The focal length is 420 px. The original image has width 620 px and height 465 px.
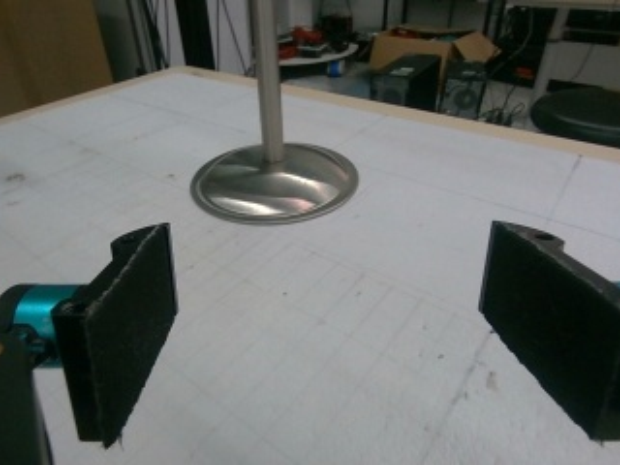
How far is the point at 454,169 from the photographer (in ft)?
1.260

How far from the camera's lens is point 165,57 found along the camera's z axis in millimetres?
1428

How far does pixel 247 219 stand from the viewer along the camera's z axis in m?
0.318

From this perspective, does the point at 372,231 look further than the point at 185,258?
Yes

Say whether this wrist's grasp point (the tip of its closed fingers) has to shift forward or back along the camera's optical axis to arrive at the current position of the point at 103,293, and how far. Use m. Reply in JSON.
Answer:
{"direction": "back", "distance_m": 0.043}

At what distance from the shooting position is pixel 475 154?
1.347 feet

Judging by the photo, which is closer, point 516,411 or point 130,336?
point 130,336

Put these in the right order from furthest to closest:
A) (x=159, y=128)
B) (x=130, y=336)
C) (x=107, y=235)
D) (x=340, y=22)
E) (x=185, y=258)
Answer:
1. (x=340, y=22)
2. (x=159, y=128)
3. (x=107, y=235)
4. (x=185, y=258)
5. (x=130, y=336)

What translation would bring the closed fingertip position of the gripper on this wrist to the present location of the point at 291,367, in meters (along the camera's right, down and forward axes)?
(-0.011, 0.062, 0.100)

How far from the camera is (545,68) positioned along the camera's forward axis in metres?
1.760

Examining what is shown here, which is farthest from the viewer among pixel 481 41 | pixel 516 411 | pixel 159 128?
pixel 481 41

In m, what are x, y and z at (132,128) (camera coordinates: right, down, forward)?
(-0.211, -0.124, 0.488)

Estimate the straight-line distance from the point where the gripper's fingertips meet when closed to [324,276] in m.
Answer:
0.158

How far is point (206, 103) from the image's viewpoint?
1.820ft

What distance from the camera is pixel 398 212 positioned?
1.076 ft

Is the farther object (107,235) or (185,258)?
(107,235)

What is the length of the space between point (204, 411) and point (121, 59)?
2.515 m

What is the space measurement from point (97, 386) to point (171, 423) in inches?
5.49

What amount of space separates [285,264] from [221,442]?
122mm

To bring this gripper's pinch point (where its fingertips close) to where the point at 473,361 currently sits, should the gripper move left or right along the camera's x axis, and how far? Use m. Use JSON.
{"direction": "right", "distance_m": 0.079}

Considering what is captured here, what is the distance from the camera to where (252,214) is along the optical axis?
0.323 m

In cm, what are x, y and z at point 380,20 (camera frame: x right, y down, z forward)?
(57.4, -173.5, 346.4)

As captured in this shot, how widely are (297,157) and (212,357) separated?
0.219m

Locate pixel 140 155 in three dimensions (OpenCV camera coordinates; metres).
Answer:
(-0.175, -0.079, 0.423)

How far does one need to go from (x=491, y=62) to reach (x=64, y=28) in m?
2.346

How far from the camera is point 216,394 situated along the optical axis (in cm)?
19.9

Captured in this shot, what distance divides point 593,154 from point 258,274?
0.340 meters
